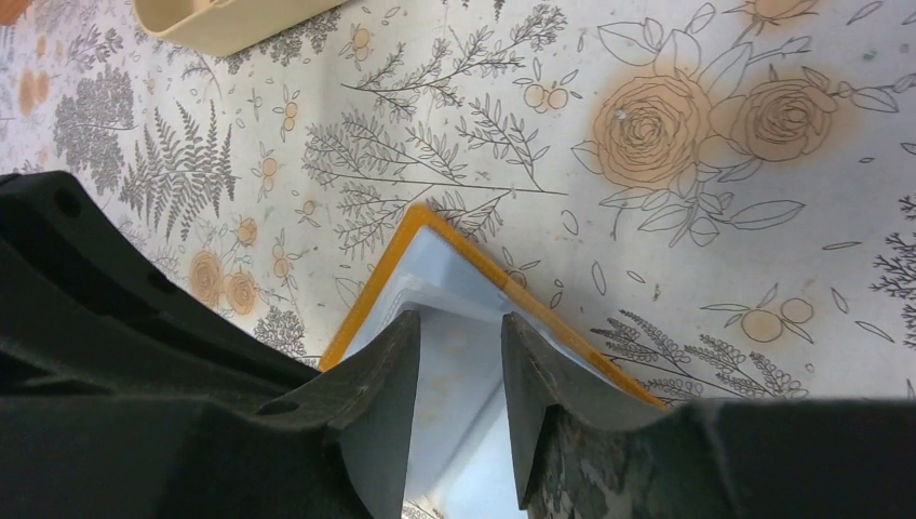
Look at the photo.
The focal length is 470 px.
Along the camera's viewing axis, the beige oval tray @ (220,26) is 25 cm out.
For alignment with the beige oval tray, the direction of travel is left.
